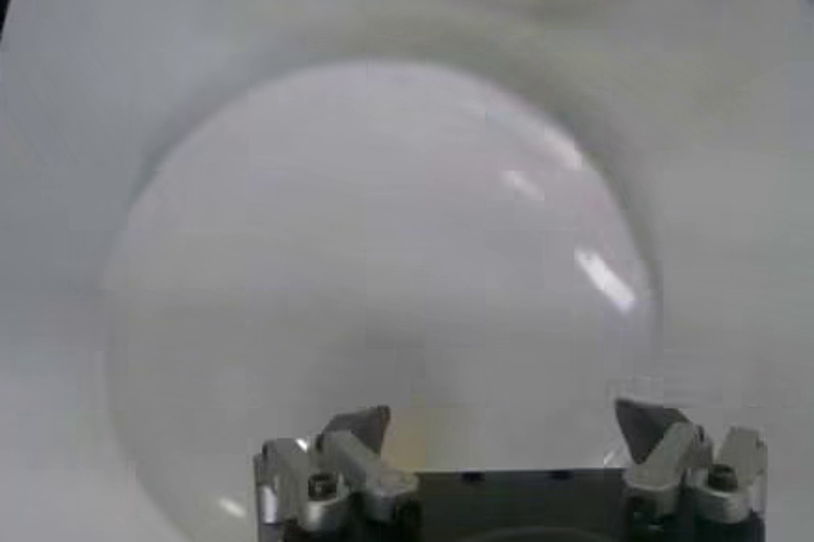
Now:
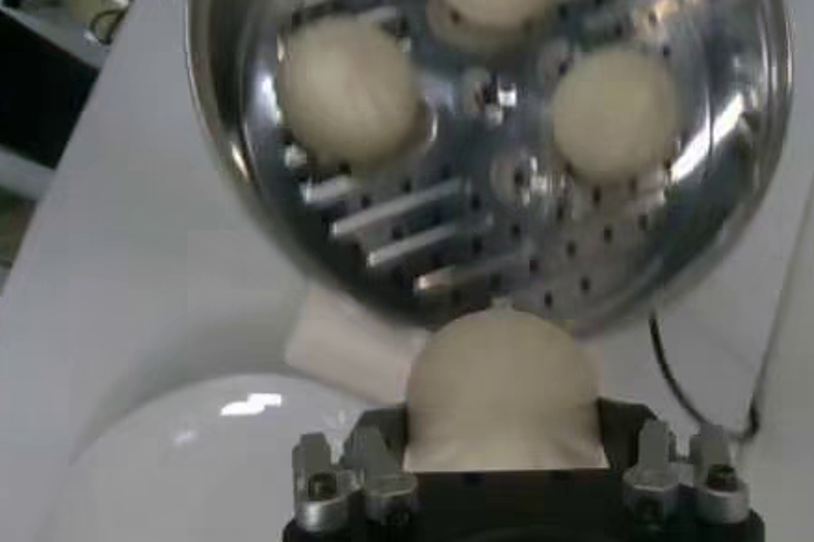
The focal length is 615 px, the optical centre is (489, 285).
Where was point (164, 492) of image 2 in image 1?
[249, 239]
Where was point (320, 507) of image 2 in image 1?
on the gripper
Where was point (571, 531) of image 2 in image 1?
on the gripper
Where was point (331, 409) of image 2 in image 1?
[430, 102]
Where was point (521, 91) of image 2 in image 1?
out of view
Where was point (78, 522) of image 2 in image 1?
[155, 281]
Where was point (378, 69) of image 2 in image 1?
out of view
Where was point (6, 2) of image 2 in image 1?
out of view
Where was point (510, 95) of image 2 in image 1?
out of view
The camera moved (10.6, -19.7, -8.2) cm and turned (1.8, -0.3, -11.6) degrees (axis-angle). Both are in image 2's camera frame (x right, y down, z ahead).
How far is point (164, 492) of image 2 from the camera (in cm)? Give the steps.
In image 1: (249, 239)
Lens distortion: small
With the camera's turn undone = (249, 239) rotated by (-1.8, 0.3, 11.6) degrees = (266, 212)
Disparity in y = 212 - 492 = -280 px
Pixels from centre = 212 - 285 = -73 px
Depth = (focal length * move down - pixels from centre * move ahead) / disparity = (615 * (-19.7) - (-73) * (-8.2)) / (-280) = (-12115.5 - 598.6) / (-280) = -12714.1 / (-280) = 45.4 cm
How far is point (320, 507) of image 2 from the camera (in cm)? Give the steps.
In image 1: it moves with the camera, so can't triangulate
Estimated depth ≈ 14.4 cm
